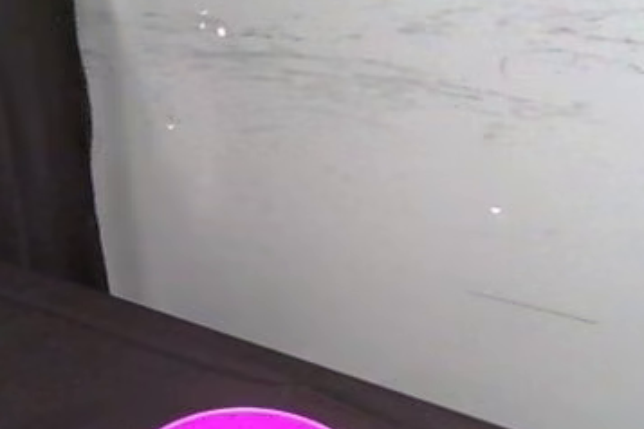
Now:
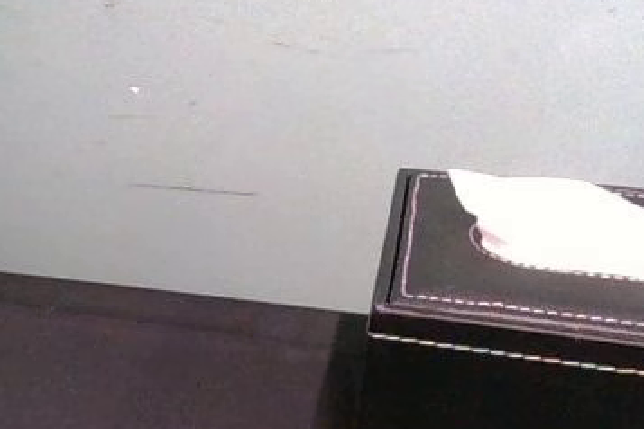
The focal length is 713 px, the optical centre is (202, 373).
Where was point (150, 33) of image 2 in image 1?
[524, 164]
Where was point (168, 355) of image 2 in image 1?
out of view
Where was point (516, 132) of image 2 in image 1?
out of view
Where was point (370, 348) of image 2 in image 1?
out of view
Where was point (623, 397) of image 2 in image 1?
out of view
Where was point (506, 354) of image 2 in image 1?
out of view
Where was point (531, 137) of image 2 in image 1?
out of view
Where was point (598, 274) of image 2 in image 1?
out of view
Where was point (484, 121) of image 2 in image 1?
out of view
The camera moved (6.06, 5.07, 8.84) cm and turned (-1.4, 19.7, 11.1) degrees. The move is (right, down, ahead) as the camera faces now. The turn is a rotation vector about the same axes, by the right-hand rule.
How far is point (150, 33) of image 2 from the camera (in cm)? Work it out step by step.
Match in image 1: (524, 164)
Lens distortion: small
Corrected for the turn = (524, 164) rotated by (1.4, -19.7, -11.1) degrees = (219, 130)
Shift in y = 130 − 33 = 97 px
Pixels from centre = 130 − 373 = -243 px
Depth = (focal length × move down − pixels from centre × move ahead) ÷ shift = (713 × 5.07 − (-243) × 8.84) ÷ 97 = (3614.91 − (-2148.12)) ÷ 97 = 5763.03 ÷ 97 = 59.4 cm
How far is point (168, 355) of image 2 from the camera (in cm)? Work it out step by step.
Match in image 1: out of view, so can't triangulate
Depth by eye ≈ 37.2 cm
